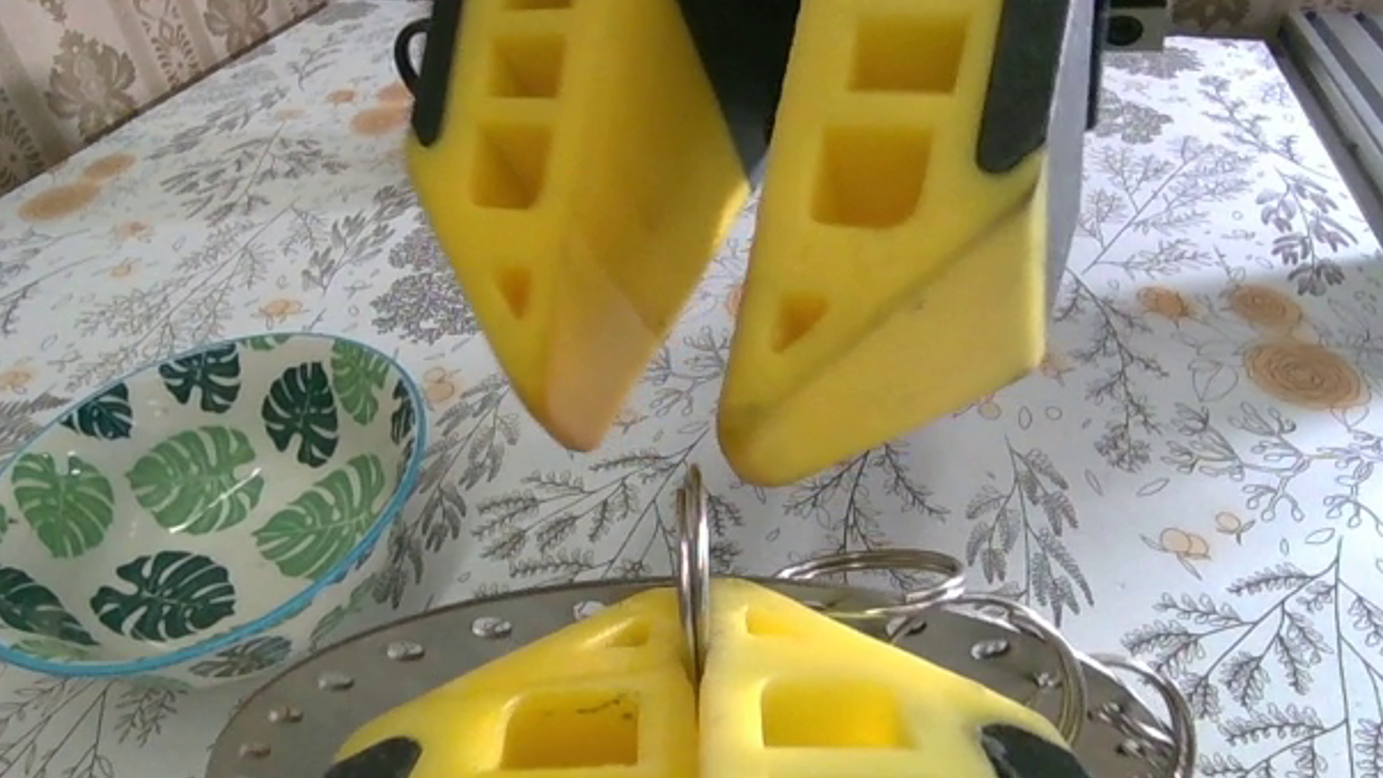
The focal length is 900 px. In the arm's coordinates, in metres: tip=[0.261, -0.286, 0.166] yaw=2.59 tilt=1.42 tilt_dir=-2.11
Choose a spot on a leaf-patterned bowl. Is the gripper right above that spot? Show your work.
Leaf-patterned bowl: pixel (184, 496)
Spot straight below the gripper: below the image
Gap right in the image ≈ -0.176 m
Gap up in the image ≈ 0.144 m
Image right, in the arm's axes = (cos(yaw), sin(yaw)) = (cos(2.59), sin(2.59)) = (-0.852, 0.524)
Image up, in the arm's axes = (-sin(yaw), cos(yaw)) = (-0.524, -0.852)
Move = gap right · image right + gap up · image up = -0.176 · (-0.852, 0.524) + 0.144 · (-0.524, -0.852) = (0.074, -0.215) m
Target = tip + move = (0.261, -0.286) + (0.074, -0.215) = (0.335, -0.501) m
Distance to move = √(0.074² + (-0.215)²) = 0.227 m
Lined up (within 0.02 m)? 0.227 ≥ 0.02, so no
